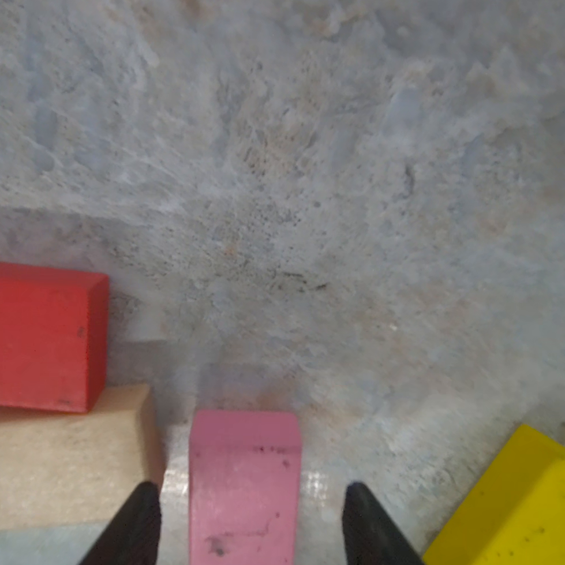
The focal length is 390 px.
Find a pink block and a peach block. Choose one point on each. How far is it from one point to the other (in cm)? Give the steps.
Pink block: at (242, 537), depth ≈ 10.5 cm
Peach block: at (25, 464), depth ≈ 10.0 cm
Offset in the image plane ≈ 5.9 cm
Depth offset = 10.5 - 10.0 = 0.5 cm
Straight-line distance = √(offset in the image plane² + depth offset²) = √(5.9² + 0.5²) = 5.9 cm
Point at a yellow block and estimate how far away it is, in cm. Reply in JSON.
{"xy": [530, 530], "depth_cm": 10.7}
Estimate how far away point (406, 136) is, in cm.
9.8
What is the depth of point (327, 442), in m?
0.117
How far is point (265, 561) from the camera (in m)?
0.106
